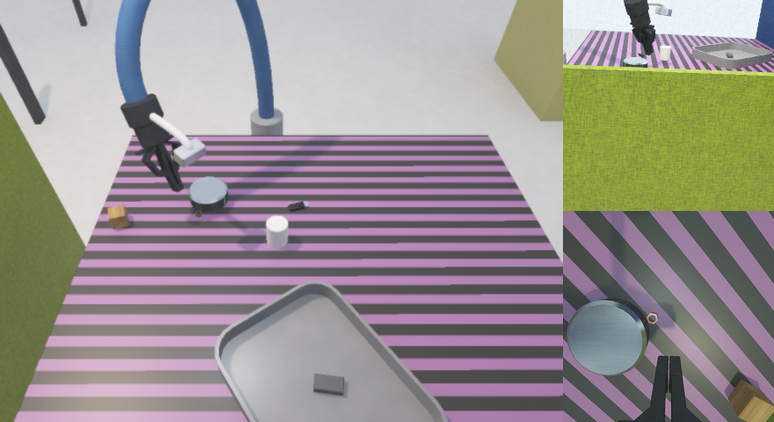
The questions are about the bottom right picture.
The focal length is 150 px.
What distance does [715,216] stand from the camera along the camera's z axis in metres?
0.170

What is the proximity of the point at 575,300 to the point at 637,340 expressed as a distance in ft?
0.313

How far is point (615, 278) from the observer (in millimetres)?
182

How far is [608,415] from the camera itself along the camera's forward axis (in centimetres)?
21.8

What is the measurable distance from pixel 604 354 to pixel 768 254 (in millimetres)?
217

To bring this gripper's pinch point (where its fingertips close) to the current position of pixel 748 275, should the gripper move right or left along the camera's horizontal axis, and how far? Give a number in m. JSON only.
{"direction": "right", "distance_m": 0.095}

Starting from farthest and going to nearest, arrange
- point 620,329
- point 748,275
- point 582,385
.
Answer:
point 582,385, point 748,275, point 620,329

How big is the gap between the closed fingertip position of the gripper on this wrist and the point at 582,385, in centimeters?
15.4

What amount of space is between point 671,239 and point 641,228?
0.117ft

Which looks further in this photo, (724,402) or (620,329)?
(724,402)

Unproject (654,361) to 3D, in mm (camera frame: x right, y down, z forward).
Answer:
(-18, 60, 203)

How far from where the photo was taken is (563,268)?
179 mm

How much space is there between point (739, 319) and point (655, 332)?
0.352 ft

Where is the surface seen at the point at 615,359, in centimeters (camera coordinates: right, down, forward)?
(-5.7, 4.6, 16.4)

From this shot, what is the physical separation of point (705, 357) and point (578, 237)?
0.209 metres

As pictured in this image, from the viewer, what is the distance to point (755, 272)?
7.19 inches

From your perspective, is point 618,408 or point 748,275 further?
point 618,408

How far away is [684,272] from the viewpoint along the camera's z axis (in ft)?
0.596

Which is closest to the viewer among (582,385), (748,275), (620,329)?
(620,329)

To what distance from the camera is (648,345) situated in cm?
19.9

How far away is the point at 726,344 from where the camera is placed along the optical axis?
0.200m

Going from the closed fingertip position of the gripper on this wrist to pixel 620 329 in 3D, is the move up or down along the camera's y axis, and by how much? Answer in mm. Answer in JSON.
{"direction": "up", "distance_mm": 26}

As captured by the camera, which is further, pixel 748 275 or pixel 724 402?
pixel 724 402

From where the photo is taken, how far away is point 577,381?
0.207 meters

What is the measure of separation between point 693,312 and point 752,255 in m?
0.095

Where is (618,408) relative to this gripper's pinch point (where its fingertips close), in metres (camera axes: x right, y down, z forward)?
(-0.071, 0.090, 0.092)

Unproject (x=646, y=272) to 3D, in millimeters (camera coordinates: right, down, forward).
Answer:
(-26, -52, 181)
